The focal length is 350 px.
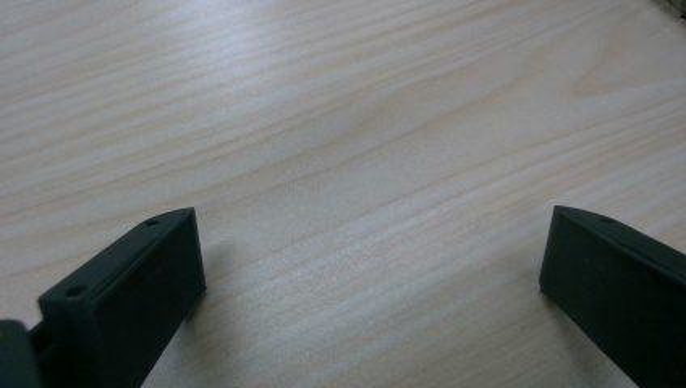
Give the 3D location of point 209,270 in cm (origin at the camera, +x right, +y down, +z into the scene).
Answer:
(-3.8, 2.2, 10.0)

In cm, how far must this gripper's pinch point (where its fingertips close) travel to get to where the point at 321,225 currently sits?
1.8

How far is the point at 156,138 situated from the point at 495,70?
127 millimetres

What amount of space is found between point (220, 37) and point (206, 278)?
0.320 feet

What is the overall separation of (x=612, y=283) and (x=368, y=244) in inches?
2.27

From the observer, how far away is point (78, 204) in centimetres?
10.9

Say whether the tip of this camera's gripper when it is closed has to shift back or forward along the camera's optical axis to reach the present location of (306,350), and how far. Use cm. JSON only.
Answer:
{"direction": "back", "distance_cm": 2.2}

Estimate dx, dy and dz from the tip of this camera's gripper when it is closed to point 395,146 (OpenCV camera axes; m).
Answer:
(0.008, -0.024, 0.005)

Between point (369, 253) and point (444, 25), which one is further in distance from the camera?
point (444, 25)

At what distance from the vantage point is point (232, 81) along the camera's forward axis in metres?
0.13

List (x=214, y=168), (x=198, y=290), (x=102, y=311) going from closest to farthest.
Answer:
(x=102, y=311) → (x=198, y=290) → (x=214, y=168)

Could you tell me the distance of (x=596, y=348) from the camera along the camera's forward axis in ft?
0.30

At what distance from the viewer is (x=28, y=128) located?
4.77 inches

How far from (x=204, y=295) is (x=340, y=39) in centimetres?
10.8

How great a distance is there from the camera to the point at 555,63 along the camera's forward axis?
0.14m

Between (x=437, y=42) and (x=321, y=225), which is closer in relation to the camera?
(x=321, y=225)

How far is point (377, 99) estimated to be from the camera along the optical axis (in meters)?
0.13

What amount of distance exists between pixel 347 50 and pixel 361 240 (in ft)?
0.26

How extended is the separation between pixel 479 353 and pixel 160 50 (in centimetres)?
15.3

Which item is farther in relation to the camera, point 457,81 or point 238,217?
point 457,81

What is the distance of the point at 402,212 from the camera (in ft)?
0.36

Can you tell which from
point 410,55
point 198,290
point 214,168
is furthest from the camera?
point 410,55

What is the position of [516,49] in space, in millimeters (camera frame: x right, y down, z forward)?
(70, -58, 140)

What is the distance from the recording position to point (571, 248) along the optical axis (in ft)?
0.25

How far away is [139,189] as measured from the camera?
11.1cm

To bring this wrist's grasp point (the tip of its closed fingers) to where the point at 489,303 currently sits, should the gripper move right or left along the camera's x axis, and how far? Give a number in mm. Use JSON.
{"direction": "right", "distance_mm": 31}

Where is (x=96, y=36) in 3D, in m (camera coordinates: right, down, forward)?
(-0.100, -0.064, 0.142)
